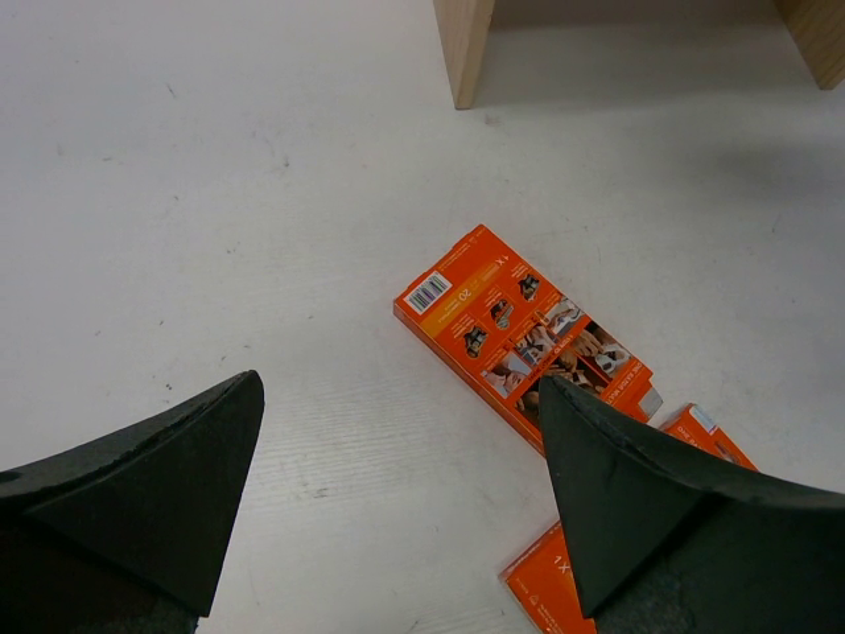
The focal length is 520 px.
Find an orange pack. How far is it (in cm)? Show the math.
Pixel: (482, 307)
Edges: (485, 400), (574, 302)
Size in pixels = sqrt((574 - 485)**2 + (400 - 302)**2) = 132 px
True size ~ 10.2 cm
Distance = focal length * true size / size in pixels = 520 * 10.2 / 132 = 40.2 cm
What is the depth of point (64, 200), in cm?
42.1
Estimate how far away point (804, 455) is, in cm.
39.1
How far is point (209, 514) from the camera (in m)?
0.11
